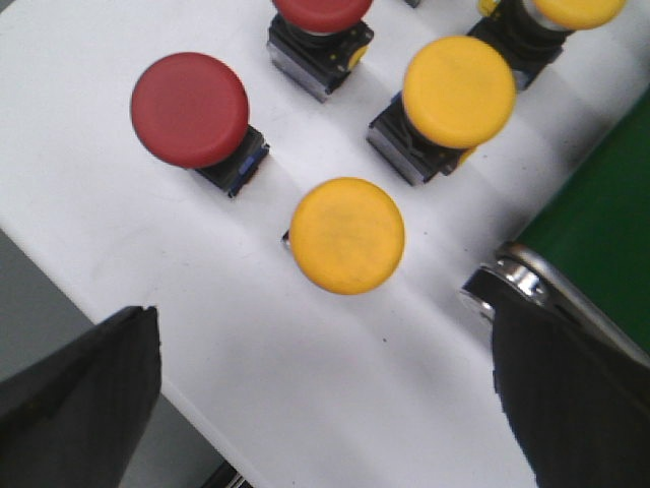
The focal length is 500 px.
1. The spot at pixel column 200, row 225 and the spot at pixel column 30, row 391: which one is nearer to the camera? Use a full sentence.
From the camera's viewpoint, the closer of the spot at pixel column 200, row 225 and the spot at pixel column 30, row 391 is the spot at pixel column 30, row 391.
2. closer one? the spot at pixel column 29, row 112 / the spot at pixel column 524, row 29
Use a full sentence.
In the comparison between the spot at pixel column 29, row 112 and the spot at pixel column 524, row 29, the closer to the camera is the spot at pixel column 524, row 29.
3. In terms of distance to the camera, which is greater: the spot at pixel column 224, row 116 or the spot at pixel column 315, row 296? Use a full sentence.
Of the spot at pixel column 224, row 116 and the spot at pixel column 315, row 296, the more remote from the camera is the spot at pixel column 315, row 296.
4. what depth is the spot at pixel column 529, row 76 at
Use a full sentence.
In this image, the depth of the spot at pixel column 529, row 76 is roughly 22.5 centimeters.
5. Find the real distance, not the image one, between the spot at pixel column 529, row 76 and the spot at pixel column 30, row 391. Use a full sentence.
The actual distance between the spot at pixel column 529, row 76 and the spot at pixel column 30, row 391 is close to 22.4 centimeters.
